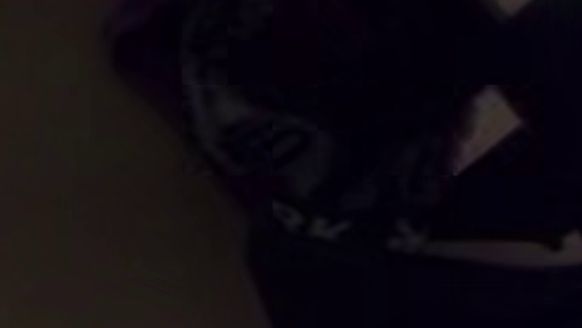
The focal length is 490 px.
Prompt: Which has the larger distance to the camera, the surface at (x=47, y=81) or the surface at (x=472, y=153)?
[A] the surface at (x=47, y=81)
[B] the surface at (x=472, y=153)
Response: [B] the surface at (x=472, y=153)

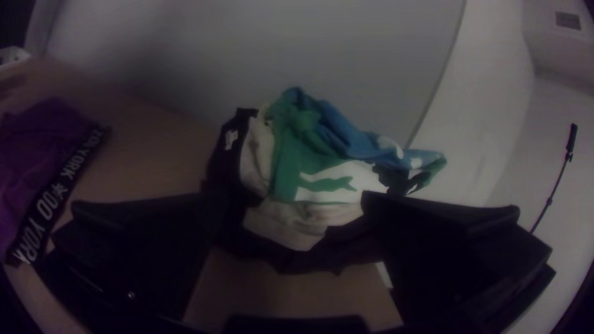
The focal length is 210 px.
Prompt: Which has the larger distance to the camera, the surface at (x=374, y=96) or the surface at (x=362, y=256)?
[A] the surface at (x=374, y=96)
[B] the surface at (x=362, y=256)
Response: [A] the surface at (x=374, y=96)

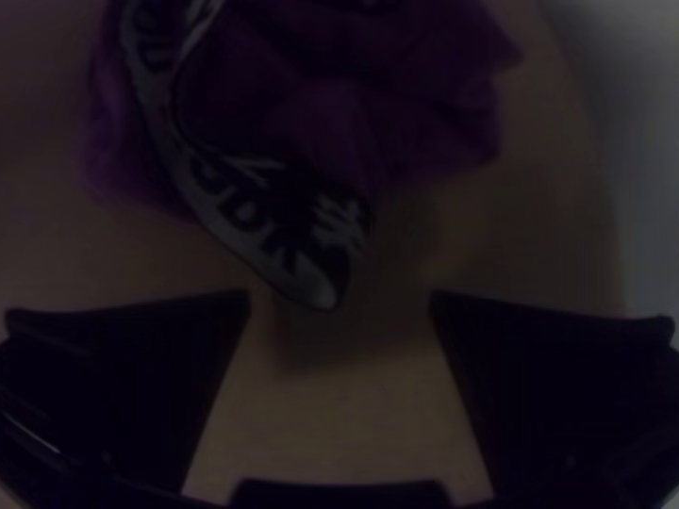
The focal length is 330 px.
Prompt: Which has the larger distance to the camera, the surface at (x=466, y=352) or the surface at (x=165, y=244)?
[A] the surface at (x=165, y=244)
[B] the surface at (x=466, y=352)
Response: [A] the surface at (x=165, y=244)

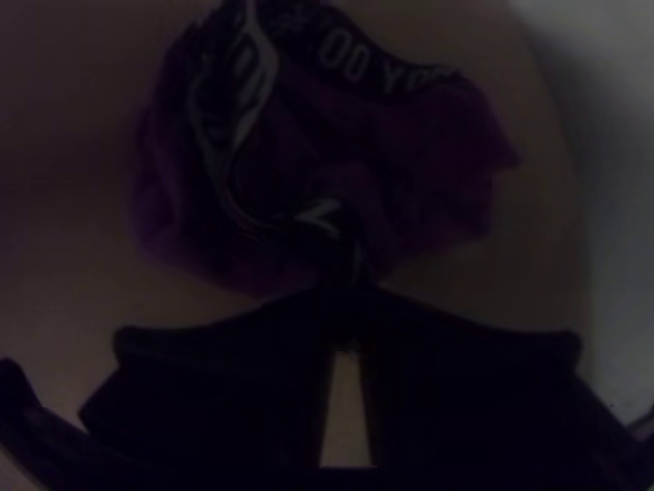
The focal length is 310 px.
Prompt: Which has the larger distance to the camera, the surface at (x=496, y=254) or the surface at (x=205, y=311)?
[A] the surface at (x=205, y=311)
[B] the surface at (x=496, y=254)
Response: [B] the surface at (x=496, y=254)

